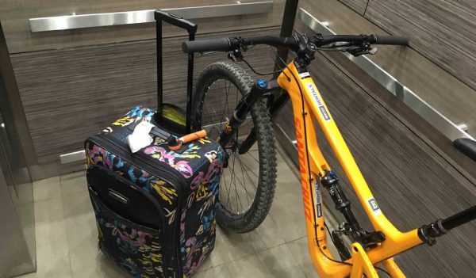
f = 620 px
How much distance separates the camera from the suitcase handle grip at pixel column 175, row 20?
7 feet

Estimate the camera's range to the handlebar at pixel column 288, row 41.
(A) 7 feet (B) 14 feet
(A)

Estimate depth: the white paper tag at pixel column 140, row 136.
(A) 3 feet (B) 4 feet (C) 7 feet
(C)

Give the depth of the suspension fork at pixel column 243, row 112 relative to the camera.
(A) 4 feet (B) 8 feet
(B)

By how much does the camera's distance to point column 282, row 192 exceed its distance to point column 315, row 177?
(A) 4 feet (B) 3 feet (C) 8 feet (D) 6 feet
(B)

Which is further into the scene, point column 374, row 63 or the black handlebar grip at pixel column 207, row 45?
(A) point column 374, row 63 (B) the black handlebar grip at pixel column 207, row 45
(A)

